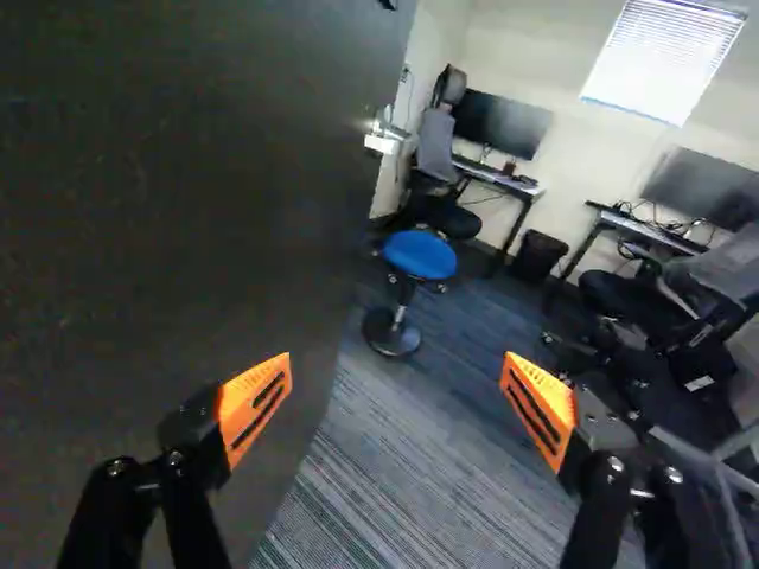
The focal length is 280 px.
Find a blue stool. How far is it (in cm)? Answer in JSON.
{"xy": [420, 257], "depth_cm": 117.0}
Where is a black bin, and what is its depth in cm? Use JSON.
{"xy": [541, 251], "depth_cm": 240.1}
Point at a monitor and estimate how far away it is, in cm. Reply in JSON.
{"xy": [506, 125], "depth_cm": 234.4}
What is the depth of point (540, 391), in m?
0.138
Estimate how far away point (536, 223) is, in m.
2.588
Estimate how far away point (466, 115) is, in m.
2.491
